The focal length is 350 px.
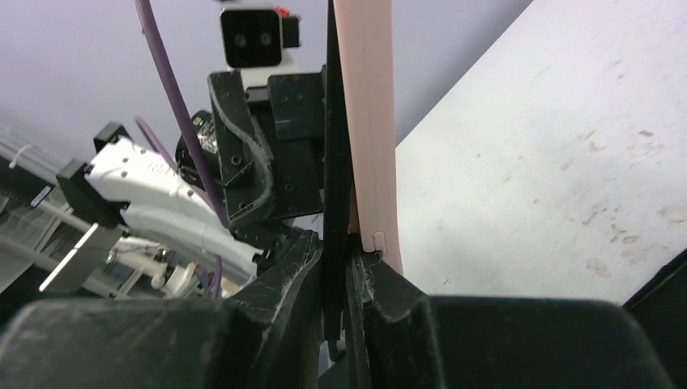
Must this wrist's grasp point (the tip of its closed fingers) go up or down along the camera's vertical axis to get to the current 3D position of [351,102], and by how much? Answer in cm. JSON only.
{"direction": "up", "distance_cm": 4.1}

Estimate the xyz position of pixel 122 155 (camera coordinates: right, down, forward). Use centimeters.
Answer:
(-25.6, -4.6, 41.0)

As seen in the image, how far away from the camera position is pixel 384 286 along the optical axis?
0.279 ft

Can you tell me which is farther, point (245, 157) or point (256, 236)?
point (256, 236)

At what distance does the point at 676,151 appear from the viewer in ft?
0.954

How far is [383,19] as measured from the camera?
0.080 meters

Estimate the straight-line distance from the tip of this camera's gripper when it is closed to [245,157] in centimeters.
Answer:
9.9

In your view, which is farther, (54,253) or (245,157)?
(54,253)

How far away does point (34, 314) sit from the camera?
1.27 inches

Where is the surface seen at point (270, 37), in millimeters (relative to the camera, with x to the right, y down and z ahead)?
(-51, -115, 258)

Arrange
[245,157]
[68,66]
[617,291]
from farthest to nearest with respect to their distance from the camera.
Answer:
[68,66] → [617,291] → [245,157]

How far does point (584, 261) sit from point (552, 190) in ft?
0.299

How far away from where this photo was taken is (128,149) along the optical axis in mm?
415

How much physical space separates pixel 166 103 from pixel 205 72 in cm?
9.4

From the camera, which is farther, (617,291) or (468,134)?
(468,134)

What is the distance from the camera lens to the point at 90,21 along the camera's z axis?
581 millimetres

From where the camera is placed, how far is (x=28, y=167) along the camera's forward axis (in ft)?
2.132

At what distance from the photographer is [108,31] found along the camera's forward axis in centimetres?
59.2

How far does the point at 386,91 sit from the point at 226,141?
0.158 metres

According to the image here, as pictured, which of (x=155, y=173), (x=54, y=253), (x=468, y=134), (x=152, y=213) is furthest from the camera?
(x=54, y=253)

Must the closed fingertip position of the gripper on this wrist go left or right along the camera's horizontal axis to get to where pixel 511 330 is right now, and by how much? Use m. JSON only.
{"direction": "right", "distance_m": 0.018}

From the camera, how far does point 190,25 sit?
615mm

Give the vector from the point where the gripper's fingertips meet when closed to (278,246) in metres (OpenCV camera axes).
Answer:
(-0.064, 0.039, 0.230)

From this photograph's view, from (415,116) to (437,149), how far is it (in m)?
0.167

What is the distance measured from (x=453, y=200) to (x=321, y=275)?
1.299 ft

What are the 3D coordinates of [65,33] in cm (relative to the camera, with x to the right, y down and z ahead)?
(-46.4, -27.0, 58.4)

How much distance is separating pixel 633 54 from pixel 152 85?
28.26 inches
